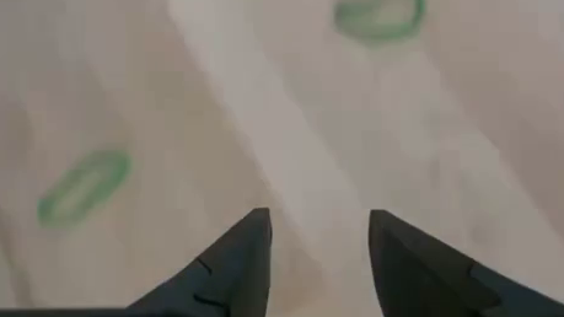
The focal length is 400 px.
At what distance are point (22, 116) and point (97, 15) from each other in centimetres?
10.0

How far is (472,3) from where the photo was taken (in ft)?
0.926

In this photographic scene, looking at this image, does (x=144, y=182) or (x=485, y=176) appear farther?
(x=144, y=182)

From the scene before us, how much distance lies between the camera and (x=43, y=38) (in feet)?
1.073

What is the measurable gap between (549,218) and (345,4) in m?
0.200

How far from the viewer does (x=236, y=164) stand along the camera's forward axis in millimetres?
281

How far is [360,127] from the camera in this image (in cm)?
27.5

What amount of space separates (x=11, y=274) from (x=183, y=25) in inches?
8.81

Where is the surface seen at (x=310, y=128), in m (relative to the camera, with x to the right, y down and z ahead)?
(0.020, -0.021, 0.279)

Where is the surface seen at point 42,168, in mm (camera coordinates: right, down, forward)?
(-182, 8, 301)

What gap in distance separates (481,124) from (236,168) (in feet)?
0.551

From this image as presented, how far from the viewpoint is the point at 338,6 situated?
0.972ft

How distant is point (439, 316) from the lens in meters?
0.068

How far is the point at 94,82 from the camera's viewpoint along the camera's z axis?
311 millimetres

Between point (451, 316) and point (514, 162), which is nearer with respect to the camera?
point (451, 316)

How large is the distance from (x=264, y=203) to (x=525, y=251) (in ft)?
0.546

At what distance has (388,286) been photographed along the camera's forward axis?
0.297 ft

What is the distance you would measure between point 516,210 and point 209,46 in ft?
0.793

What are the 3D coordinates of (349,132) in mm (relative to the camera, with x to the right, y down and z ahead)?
(47, -18, 275)

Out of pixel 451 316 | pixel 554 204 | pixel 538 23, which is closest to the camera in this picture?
pixel 451 316

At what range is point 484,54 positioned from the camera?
0.896ft

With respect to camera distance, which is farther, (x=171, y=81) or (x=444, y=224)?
(x=171, y=81)

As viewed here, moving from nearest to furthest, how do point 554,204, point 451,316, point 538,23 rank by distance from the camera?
point 451,316, point 554,204, point 538,23
